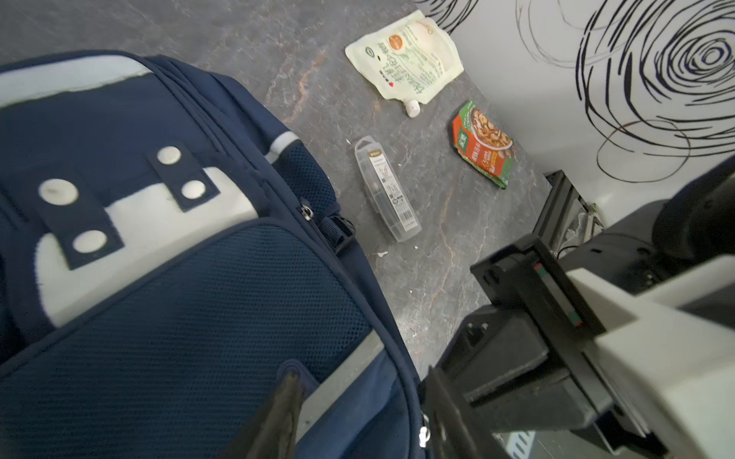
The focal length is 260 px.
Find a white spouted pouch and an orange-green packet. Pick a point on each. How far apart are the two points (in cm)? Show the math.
White spouted pouch: pixel (407, 58), depth ≈ 43.7 cm
Orange-green packet: pixel (483, 144), depth ≈ 46.7 cm
Offset in the image plane ≈ 19.3 cm
Depth offset = 46.7 - 43.7 = 3.0 cm
Distance = √(offset in the image plane² + depth offset²) = √(19.3² + 3.0²) = 19.5 cm
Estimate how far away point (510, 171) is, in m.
0.49
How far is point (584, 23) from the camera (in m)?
0.42
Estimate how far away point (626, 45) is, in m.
0.41
